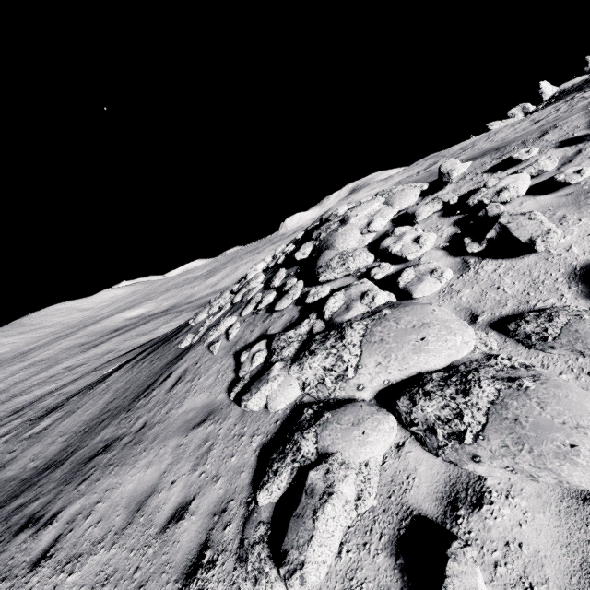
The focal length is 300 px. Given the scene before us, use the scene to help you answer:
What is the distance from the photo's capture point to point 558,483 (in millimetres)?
2467

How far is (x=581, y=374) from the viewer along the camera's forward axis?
3047 millimetres

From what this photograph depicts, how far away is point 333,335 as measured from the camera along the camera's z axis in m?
5.27

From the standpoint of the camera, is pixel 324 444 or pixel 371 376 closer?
pixel 324 444

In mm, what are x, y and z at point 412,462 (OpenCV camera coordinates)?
(1298, 1848, 3258)

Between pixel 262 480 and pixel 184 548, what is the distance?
1391mm

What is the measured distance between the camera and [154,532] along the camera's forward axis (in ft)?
15.0

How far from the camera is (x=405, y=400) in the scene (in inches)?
143

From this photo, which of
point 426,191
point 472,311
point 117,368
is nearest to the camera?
point 472,311

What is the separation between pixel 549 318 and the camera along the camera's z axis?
11.6 feet

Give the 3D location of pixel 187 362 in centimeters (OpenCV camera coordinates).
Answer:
(-356, 225, 979)

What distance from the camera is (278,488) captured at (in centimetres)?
374

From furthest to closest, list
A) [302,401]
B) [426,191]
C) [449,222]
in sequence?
1. [426,191]
2. [449,222]
3. [302,401]

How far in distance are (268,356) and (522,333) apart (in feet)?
14.4

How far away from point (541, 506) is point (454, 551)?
0.83 meters

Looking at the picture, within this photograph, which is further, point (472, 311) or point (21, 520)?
point (21, 520)

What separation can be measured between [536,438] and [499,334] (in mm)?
1575

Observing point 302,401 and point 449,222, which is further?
point 449,222

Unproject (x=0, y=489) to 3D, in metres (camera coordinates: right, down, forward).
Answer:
(-11.06, 7.32, 11.08)

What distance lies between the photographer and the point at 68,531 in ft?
18.7

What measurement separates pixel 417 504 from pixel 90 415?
14753 millimetres

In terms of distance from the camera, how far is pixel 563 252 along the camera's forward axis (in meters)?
4.39

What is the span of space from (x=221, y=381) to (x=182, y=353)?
473 cm
